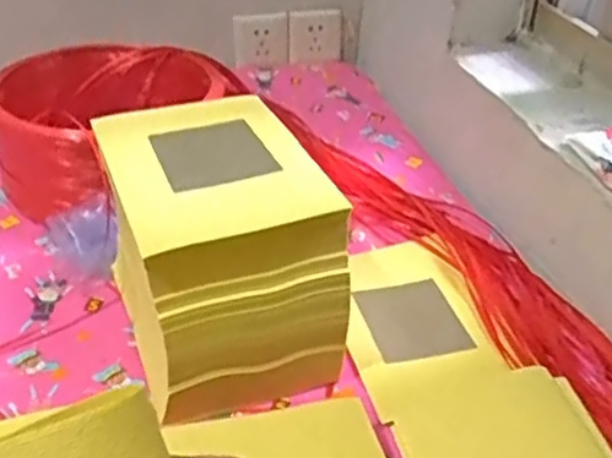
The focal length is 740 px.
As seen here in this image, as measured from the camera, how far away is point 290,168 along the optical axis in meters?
0.60

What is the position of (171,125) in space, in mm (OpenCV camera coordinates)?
(-122, -93, 667)

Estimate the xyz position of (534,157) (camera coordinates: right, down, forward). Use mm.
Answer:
(232, -73, 750)

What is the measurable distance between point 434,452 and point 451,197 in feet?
1.27

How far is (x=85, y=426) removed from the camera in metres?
0.27

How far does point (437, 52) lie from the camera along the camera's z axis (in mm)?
988

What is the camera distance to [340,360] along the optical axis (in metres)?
0.65

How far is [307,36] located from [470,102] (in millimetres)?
386

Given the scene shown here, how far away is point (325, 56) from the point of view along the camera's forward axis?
120.4 centimetres

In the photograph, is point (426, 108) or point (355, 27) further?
point (355, 27)

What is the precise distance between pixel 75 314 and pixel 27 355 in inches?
2.50

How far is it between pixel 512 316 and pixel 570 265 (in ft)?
0.26

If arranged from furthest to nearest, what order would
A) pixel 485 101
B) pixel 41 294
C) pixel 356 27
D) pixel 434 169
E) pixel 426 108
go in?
1. pixel 356 27
2. pixel 426 108
3. pixel 434 169
4. pixel 485 101
5. pixel 41 294

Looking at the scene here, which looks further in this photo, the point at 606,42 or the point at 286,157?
the point at 606,42

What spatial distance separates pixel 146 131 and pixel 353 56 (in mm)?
650

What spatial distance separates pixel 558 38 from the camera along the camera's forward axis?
86.9 cm

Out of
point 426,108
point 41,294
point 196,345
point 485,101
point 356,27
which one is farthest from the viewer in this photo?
point 356,27

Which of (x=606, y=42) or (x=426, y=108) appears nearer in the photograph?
(x=606, y=42)

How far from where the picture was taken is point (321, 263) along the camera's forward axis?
1.857 ft

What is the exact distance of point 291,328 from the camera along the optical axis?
58.7 cm

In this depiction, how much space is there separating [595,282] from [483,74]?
0.970 ft

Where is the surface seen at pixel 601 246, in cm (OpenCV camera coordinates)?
(26.9, 1.6, 66.9)

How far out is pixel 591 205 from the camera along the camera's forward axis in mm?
677
